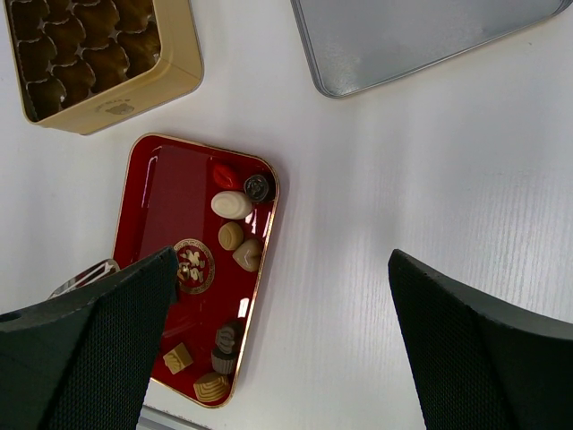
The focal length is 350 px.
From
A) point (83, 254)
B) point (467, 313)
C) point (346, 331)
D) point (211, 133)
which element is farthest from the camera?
point (83, 254)

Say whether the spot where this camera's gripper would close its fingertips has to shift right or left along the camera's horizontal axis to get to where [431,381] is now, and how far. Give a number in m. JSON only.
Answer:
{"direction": "right", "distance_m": 0.047}

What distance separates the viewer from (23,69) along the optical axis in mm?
351

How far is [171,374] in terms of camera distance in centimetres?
34.7

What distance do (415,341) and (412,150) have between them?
0.617 ft

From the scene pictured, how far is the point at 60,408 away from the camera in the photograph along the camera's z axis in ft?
0.250

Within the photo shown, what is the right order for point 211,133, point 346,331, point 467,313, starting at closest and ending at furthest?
point 467,313
point 346,331
point 211,133

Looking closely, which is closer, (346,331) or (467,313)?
(467,313)

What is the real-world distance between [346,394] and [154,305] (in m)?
0.234

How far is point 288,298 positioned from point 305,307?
17mm

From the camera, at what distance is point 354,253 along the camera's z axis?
0.959 feet

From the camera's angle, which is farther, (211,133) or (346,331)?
(211,133)

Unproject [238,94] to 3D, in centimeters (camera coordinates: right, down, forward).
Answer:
(-4.6, -11.1, 32.4)

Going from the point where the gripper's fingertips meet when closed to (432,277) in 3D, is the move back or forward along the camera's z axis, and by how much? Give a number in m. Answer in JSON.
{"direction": "back", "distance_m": 0.040}

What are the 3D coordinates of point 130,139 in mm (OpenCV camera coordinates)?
(-168, -81, 372)

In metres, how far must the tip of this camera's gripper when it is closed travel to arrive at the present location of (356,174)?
0.160

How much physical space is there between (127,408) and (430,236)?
233mm

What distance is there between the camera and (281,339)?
319mm

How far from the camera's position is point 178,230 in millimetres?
352

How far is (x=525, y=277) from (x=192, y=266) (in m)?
0.282

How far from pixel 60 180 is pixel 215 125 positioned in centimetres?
22.0

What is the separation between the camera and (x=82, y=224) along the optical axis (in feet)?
1.321

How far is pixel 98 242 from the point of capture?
394 millimetres

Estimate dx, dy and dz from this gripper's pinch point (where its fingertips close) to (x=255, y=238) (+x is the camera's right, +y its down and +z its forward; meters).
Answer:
(-0.027, 0.004, 0.170)

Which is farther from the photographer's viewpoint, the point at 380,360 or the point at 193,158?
the point at 193,158

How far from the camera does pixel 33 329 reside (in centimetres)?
6.7

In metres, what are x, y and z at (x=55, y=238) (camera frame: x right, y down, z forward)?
(-0.282, 0.029, 0.420)
